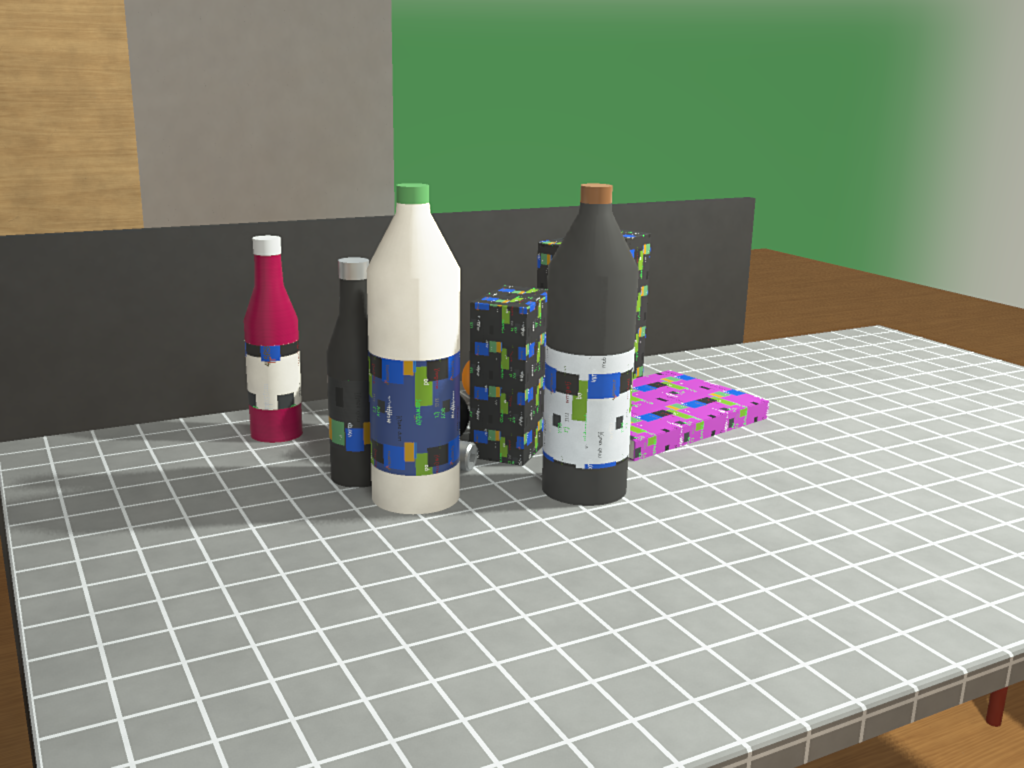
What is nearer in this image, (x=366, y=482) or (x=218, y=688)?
(x=218, y=688)

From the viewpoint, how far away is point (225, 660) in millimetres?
748

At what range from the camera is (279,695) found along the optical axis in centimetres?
70.8

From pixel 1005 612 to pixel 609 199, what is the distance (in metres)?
0.493

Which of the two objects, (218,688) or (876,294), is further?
(876,294)

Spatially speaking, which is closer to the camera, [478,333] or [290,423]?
[478,333]

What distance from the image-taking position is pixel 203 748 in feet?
2.139

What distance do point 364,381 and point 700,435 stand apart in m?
0.418

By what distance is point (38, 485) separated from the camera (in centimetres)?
104.9

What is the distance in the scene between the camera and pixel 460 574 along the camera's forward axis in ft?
2.892

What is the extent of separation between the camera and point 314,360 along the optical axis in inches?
66.80

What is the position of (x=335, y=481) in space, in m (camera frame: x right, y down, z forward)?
(-0.183, 0.101, 1.067)

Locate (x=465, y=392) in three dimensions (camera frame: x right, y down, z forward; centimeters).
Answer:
(-6.2, 1.1, 137.4)

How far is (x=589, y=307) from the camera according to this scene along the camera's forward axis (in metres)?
0.965

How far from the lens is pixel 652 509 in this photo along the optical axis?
1.019 m

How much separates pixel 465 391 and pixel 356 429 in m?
0.354

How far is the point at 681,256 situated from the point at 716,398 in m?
0.756
